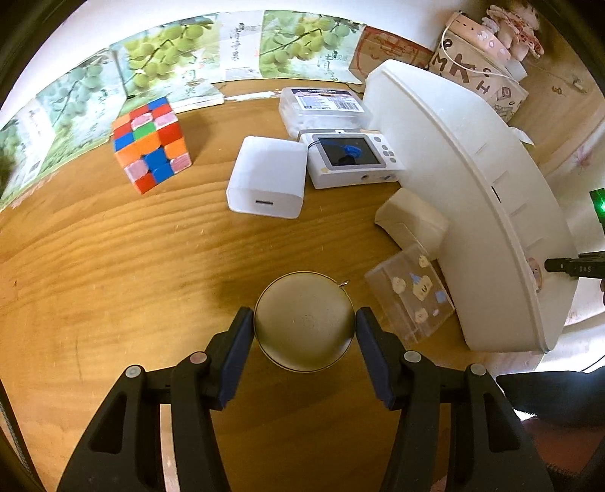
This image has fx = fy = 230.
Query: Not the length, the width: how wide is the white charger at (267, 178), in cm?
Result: around 5.1 cm
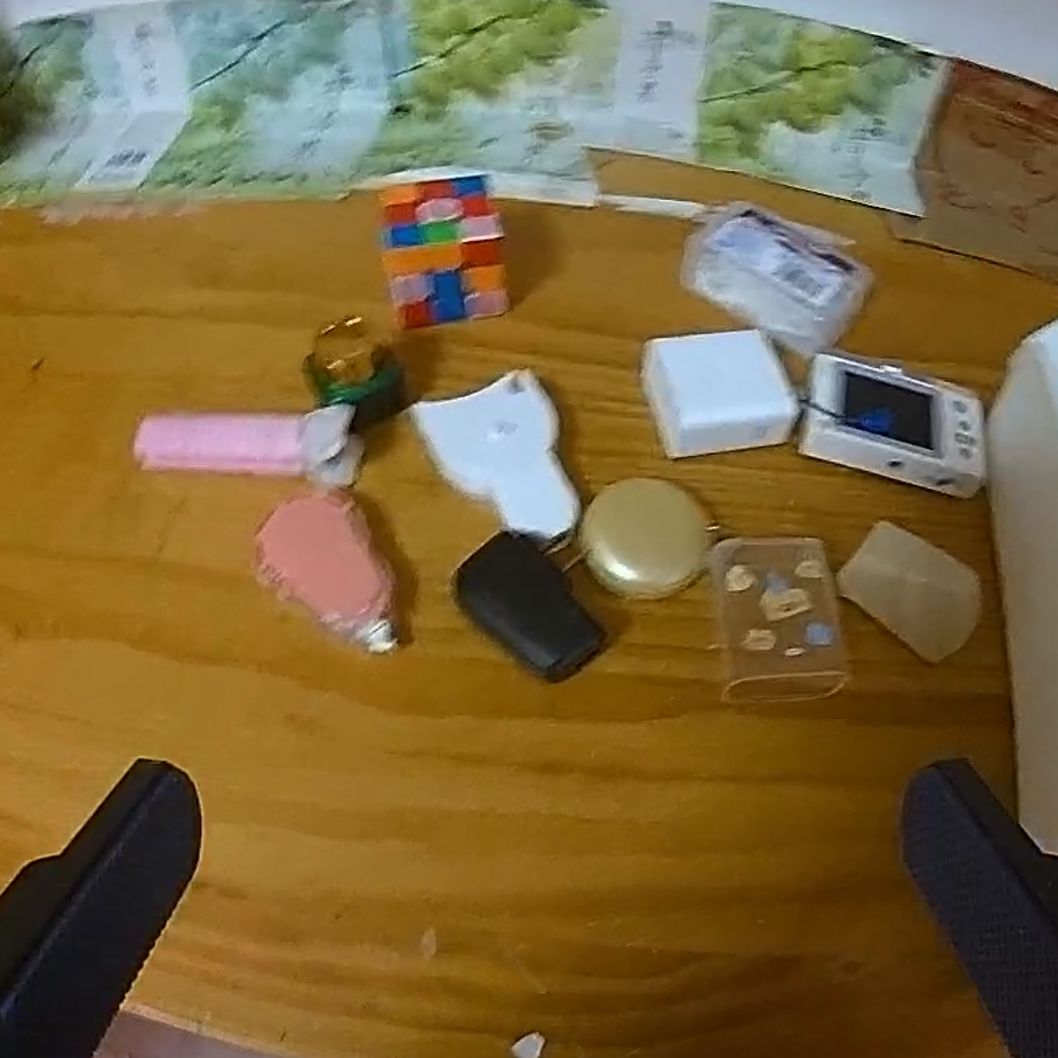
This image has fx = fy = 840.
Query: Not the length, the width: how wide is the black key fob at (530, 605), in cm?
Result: around 3.8 cm
